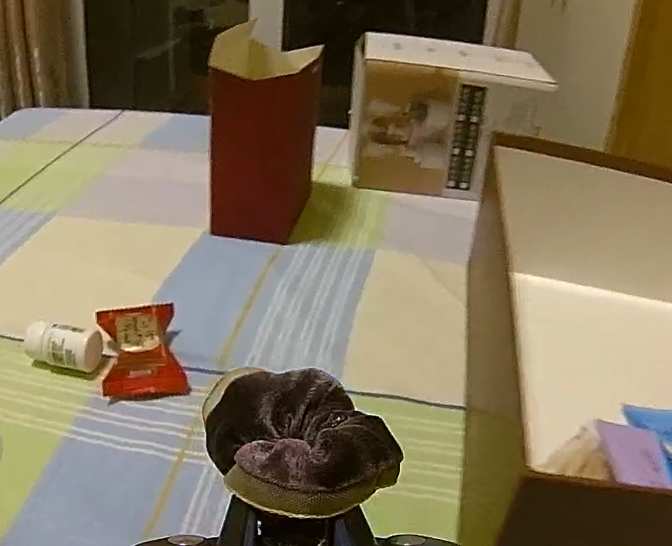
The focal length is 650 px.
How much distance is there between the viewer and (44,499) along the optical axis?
29.6 centimetres

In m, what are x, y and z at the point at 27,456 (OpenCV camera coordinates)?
(-0.169, 0.098, 0.318)

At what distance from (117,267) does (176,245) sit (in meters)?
0.055

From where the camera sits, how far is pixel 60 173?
0.635 meters

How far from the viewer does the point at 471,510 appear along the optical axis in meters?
0.275

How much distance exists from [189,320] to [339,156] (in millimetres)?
325

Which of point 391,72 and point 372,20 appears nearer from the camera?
point 391,72

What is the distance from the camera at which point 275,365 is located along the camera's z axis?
1.332ft

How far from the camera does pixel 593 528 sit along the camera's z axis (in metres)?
0.191

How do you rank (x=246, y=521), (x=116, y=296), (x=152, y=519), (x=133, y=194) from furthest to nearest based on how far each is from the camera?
(x=133, y=194), (x=116, y=296), (x=152, y=519), (x=246, y=521)

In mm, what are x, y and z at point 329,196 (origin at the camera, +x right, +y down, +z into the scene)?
(-5, -73, 620)

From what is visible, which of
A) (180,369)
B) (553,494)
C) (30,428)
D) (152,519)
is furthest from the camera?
(180,369)

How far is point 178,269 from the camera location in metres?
0.493

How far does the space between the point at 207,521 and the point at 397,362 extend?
17.1cm

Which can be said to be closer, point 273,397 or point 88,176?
point 273,397

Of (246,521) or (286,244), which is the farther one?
(286,244)

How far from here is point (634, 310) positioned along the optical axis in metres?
0.493

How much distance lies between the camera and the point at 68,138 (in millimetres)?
714

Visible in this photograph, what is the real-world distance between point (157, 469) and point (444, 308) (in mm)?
244

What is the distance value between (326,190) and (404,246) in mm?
120

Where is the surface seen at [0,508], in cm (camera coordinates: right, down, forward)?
(-17.2, 11.7, 28.6)

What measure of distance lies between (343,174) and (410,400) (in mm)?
329

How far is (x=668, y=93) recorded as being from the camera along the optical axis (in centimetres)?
70.0
